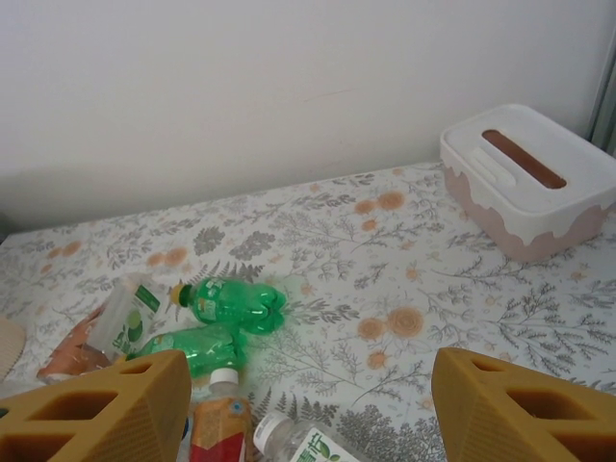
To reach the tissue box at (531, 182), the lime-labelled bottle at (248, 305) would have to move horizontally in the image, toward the right.
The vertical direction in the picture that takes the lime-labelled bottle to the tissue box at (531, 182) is up.
